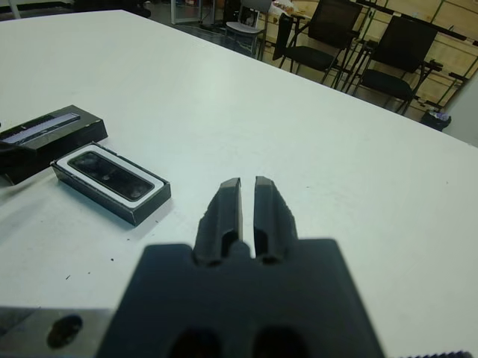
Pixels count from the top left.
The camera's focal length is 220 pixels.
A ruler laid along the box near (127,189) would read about 4.2 inches.
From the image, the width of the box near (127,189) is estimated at 2.0 inches.
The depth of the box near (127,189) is 8.1 inches.
